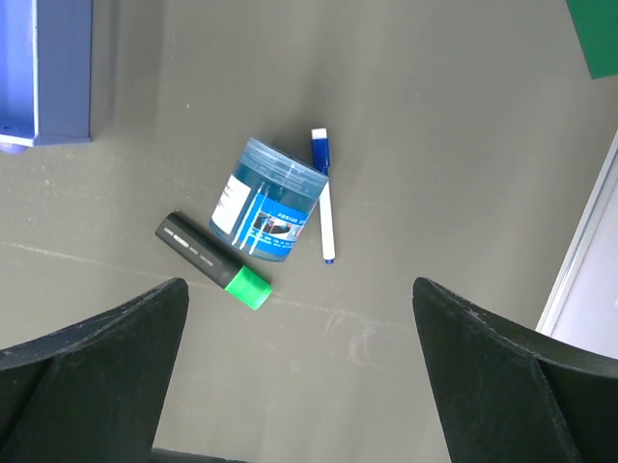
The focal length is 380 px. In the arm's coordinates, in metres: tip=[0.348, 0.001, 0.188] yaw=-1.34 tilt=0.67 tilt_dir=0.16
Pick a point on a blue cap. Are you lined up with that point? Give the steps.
Blue cap: at (319, 134)
Going straight down, the gripper lands at: (291, 229)
Gap right in the picture ≈ 0.022 m
Gap up in the picture ≈ 0.067 m
Picture right, in the arm's axes = (cos(yaw), sin(yaw)) = (cos(-1.34), sin(-1.34)) = (0.229, -0.973)
Picture up, in the arm's axes = (-sin(yaw), cos(yaw)) = (0.973, 0.229)
Move = gap right × picture right + gap up × picture up = 0.022 × (0.229, -0.973) + 0.067 × (0.973, 0.229) = (0.070, -0.006) m
Goal = tip + move = (0.348, 0.001) + (0.070, -0.006) = (0.418, -0.005) m
Distance to move = √(0.070² + (-0.006)²) = 0.070 m
Lined up (within 0.02 m)? 0.070 ≥ 0.02, so no
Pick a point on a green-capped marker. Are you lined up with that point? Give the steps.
Green-capped marker: at (217, 264)
Going straight down, the gripper lands at: (291, 229)
Gap right in the picture ≈ -0.059 m
Gap up in the picture ≈ -0.037 m
Picture right, in the arm's axes = (cos(yaw), sin(yaw)) = (cos(-1.34), sin(-1.34)) = (0.229, -0.973)
Picture up, in the arm's axes = (-sin(yaw), cos(yaw)) = (0.973, 0.229)
Move = gap right × picture right + gap up × picture up = -0.059 × (0.229, -0.973) + (-0.037) × (0.973, 0.229) = (-0.050, 0.049) m
Goal = tip + move = (0.348, 0.001) + (-0.050, 0.049) = (0.298, 0.050) m
Distance to move = √((-0.050)² + 0.049²) = 0.070 m
Lined up (within 0.02 m)? 0.070 ≥ 0.02, so no
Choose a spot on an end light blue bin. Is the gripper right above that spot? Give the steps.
End light blue bin: at (45, 34)
Going straight down, the gripper lands at: (291, 229)
Gap right in the picture ≈ -0.146 m
Gap up in the picture ≈ 0.119 m
Picture right, in the arm's axes = (cos(yaw), sin(yaw)) = (cos(-1.34), sin(-1.34)) = (0.229, -0.973)
Picture up, in the arm's axes = (-sin(yaw), cos(yaw)) = (0.973, 0.229)
Move = gap right × picture right + gap up × picture up = -0.146 × (0.229, -0.973) + 0.119 × (0.973, 0.229) = (0.082, 0.169) m
Goal = tip + move = (0.348, 0.001) + (0.082, 0.169) = (0.430, 0.170) m
Distance to move = √(0.082² + 0.169²) = 0.188 m
Lined up (within 0.02 m)? 0.188 ≥ 0.02, so no
